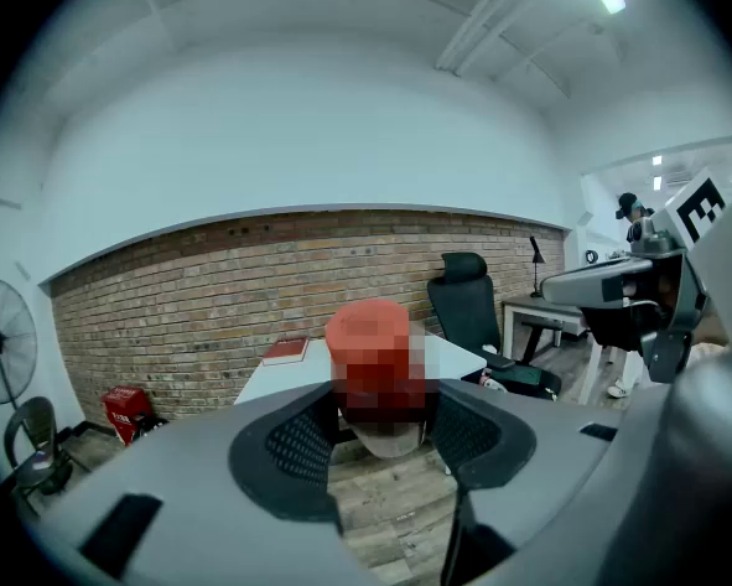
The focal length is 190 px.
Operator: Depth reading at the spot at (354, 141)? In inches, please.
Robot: 31.4 inches
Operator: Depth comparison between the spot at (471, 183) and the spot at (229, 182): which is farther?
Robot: the spot at (471, 183)
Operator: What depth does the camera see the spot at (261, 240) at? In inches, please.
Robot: 34.4 inches
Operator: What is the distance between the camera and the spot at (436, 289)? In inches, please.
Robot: 37.0 inches
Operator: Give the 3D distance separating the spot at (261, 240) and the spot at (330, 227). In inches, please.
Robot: 14.1 inches
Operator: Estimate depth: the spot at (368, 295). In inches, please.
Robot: 40.3 inches
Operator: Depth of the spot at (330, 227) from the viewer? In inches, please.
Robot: 37.5 inches
